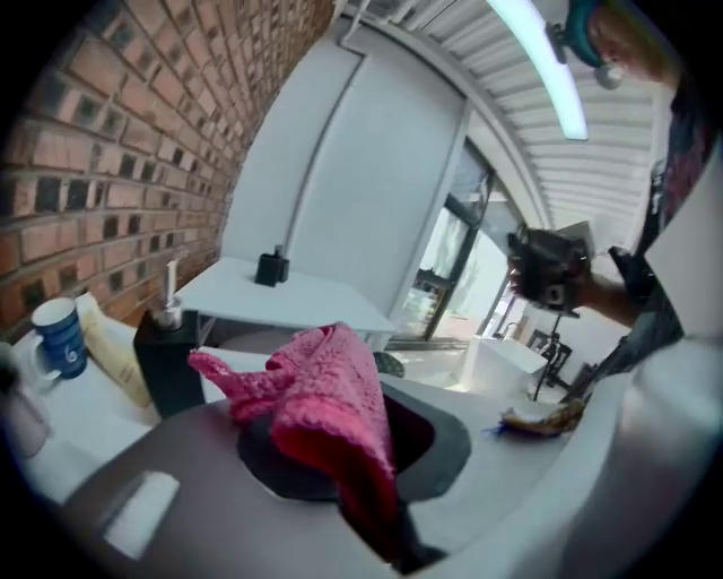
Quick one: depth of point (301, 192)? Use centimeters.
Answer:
I'd estimate 89 cm.
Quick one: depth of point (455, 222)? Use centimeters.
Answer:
Maybe 180 cm.
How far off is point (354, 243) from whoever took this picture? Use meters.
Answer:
Approximately 1.11 m.
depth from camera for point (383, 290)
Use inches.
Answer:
52 in, roughly.
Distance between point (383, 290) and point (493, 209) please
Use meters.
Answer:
Approximately 2.15 m.
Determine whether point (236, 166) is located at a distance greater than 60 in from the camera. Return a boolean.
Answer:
false
